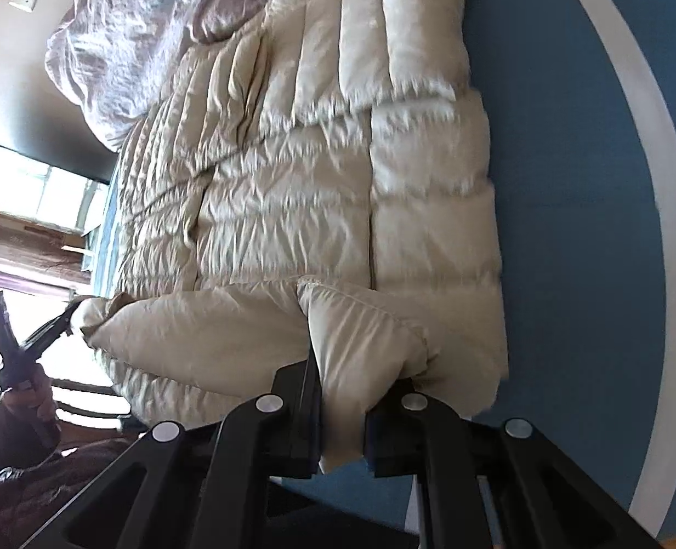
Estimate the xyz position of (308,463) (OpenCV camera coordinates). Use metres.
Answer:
(-0.007, 0.042, 0.067)

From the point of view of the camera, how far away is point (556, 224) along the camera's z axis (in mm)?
167

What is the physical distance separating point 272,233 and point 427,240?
12.8cm

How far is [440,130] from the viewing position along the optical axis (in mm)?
193

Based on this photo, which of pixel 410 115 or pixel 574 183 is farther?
pixel 410 115

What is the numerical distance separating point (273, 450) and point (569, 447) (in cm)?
17.5

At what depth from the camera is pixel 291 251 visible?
0.822ft

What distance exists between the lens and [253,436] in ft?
0.219

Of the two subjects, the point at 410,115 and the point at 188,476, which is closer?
the point at 188,476

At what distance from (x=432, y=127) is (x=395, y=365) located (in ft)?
0.540

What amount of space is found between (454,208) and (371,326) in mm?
113

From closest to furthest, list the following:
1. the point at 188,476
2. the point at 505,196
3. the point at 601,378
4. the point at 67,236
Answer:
the point at 188,476 → the point at 601,378 → the point at 505,196 → the point at 67,236

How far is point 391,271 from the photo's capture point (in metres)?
0.201

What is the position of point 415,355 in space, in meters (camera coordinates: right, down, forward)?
(0.023, 0.024, 0.097)

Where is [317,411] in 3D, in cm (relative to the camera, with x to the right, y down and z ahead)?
(-0.5, 3.5, 8.1)

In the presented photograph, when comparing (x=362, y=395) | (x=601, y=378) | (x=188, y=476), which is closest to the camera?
(x=188, y=476)

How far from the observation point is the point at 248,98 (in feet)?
0.926

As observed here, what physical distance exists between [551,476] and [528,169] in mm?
184

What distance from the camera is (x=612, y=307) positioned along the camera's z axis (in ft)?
0.462

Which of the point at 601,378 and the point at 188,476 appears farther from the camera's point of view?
the point at 601,378

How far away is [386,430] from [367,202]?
165 millimetres

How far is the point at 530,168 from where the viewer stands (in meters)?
0.180

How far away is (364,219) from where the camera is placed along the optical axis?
21.6 centimetres
